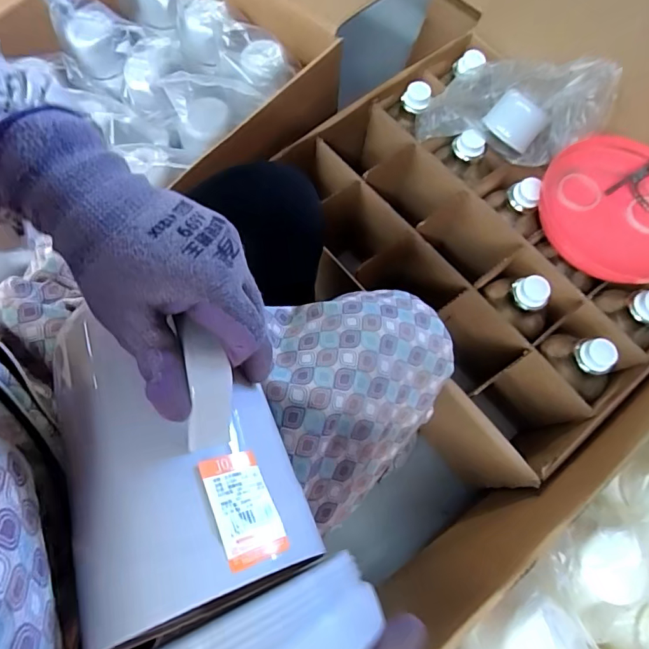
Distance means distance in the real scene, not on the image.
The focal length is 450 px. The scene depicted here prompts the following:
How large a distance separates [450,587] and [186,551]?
0.420 m

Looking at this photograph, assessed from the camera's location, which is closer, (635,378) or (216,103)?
(635,378)

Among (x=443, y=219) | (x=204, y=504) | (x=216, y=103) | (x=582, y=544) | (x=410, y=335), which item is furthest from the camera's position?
(x=443, y=219)

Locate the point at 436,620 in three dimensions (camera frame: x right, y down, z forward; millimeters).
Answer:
(121, 318, 483)

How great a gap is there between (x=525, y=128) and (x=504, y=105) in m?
0.050

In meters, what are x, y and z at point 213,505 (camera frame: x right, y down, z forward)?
(-0.055, 0.090, 0.224)

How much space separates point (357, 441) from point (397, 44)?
3.489ft

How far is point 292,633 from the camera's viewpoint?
0.637ft

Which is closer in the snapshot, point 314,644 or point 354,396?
point 314,644

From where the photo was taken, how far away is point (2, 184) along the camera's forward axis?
204mm

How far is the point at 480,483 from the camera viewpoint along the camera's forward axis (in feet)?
2.398

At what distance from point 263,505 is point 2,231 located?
212mm

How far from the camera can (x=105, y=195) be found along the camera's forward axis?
0.210 meters

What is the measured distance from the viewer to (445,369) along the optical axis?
41.1 centimetres

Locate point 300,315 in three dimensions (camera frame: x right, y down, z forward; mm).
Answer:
(-22, -8, 408)

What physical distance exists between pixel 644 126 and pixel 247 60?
71.9 cm

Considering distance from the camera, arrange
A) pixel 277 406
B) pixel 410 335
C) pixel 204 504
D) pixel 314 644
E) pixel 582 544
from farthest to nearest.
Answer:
pixel 582 544 → pixel 410 335 → pixel 277 406 → pixel 204 504 → pixel 314 644

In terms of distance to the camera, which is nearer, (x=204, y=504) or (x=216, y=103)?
(x=204, y=504)

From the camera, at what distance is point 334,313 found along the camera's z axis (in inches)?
15.31

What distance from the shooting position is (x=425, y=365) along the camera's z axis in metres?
0.397

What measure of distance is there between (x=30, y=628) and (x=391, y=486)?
703 mm

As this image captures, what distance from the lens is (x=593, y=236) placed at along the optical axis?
26.08 inches

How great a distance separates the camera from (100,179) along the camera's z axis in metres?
0.214
